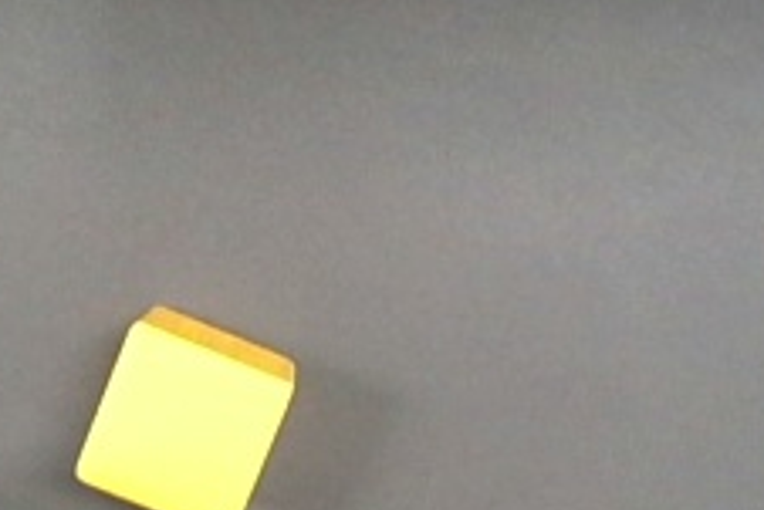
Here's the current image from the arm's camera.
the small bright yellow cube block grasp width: 0.050 metres.
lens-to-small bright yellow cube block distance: 0.380 metres.
